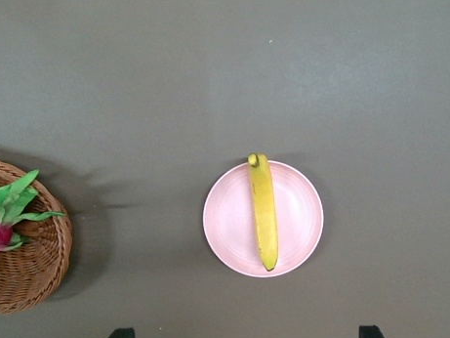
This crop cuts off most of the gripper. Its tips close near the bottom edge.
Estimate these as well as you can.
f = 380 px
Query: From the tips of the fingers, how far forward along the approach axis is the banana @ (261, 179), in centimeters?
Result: 43.3 cm more.
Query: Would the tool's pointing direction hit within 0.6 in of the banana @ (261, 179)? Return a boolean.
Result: false
